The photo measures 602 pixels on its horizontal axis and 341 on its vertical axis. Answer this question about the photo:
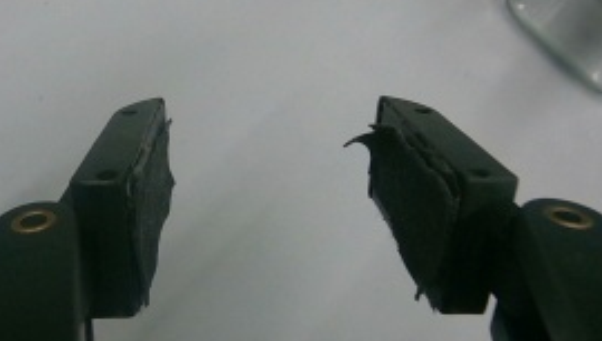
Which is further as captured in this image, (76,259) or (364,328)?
(364,328)

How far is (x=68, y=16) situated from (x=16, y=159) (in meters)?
0.06

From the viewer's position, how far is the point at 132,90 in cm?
16.5

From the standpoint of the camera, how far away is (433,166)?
0.09m

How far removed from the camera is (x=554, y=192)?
209 millimetres

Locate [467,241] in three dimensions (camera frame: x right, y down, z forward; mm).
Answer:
(26, 11, 82)

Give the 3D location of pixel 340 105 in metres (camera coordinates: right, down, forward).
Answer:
(0.015, -0.025, 0.191)

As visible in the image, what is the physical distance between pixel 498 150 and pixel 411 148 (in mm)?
126

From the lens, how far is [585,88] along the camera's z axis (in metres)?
0.24

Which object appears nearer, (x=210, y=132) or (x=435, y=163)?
(x=435, y=163)

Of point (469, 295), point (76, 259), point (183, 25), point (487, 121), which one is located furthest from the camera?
point (487, 121)

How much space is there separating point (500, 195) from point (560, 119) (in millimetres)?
169

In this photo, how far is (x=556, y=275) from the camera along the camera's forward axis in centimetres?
6.7

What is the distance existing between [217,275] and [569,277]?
0.10 meters

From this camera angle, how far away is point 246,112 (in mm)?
176

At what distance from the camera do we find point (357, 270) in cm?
16.7

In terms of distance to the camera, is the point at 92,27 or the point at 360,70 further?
the point at 360,70

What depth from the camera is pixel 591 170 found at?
8.64 inches

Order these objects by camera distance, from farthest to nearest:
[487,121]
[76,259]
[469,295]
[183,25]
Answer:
[487,121], [183,25], [469,295], [76,259]

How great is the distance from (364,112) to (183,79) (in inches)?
2.80

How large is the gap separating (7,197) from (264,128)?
0.09 m

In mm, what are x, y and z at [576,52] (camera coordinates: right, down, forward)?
(129, -57, 244)

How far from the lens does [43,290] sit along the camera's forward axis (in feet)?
0.19
